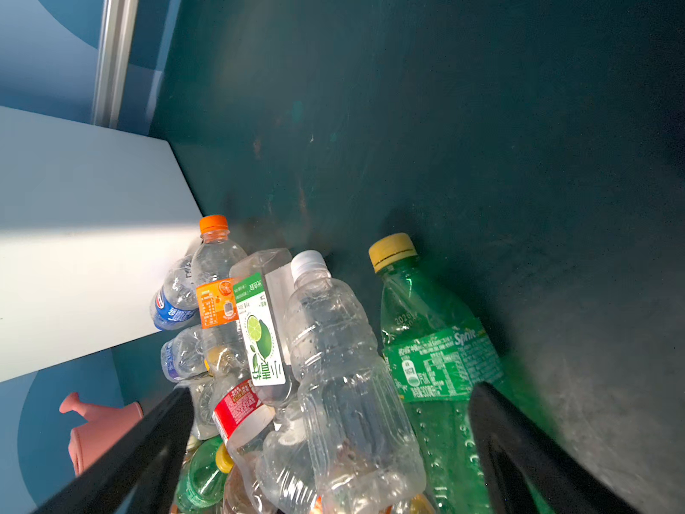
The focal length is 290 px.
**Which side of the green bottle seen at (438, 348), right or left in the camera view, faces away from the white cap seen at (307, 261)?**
right

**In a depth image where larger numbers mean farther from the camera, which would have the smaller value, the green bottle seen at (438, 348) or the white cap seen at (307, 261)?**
the green bottle

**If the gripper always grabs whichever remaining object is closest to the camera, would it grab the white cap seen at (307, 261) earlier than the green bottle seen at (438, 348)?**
no

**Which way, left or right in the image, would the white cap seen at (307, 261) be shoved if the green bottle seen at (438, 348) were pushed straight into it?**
left

